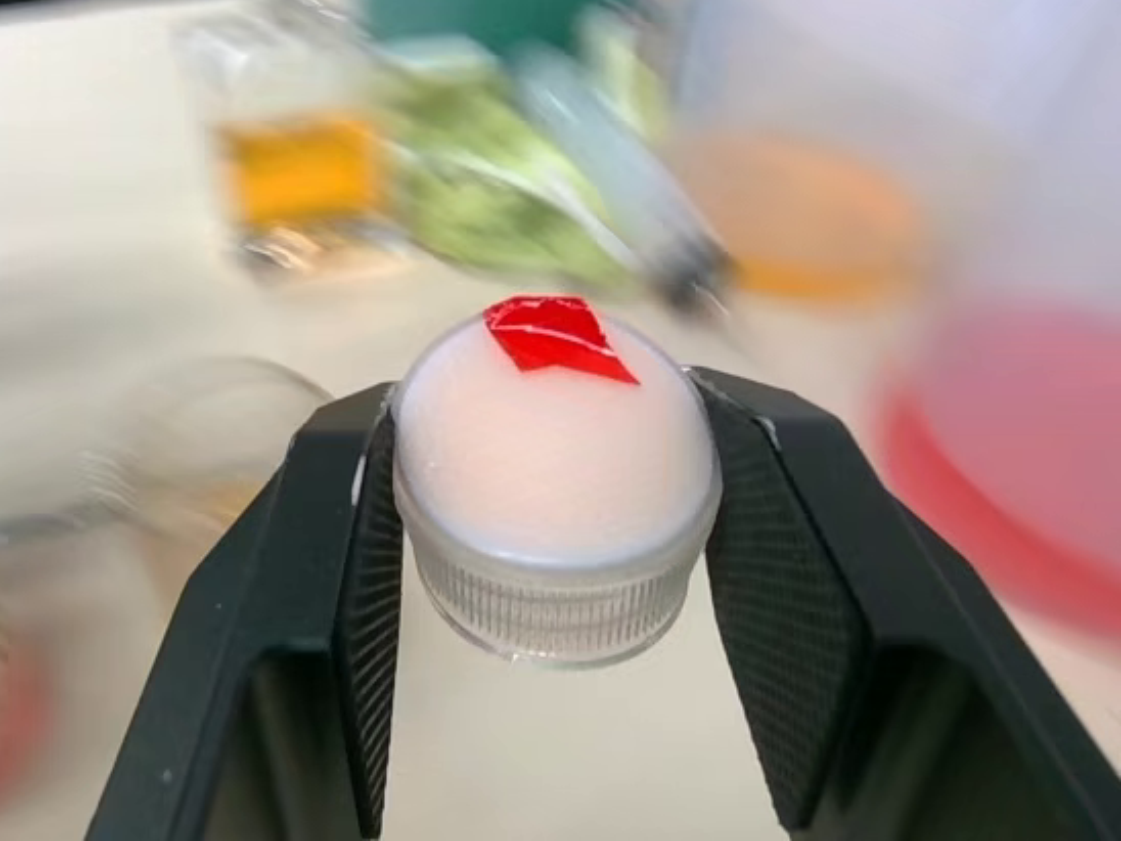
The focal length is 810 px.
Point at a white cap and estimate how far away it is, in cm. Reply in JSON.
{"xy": [557, 481], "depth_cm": 7.6}
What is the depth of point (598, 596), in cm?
7.3
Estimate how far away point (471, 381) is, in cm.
8.6
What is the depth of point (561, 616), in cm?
7.4
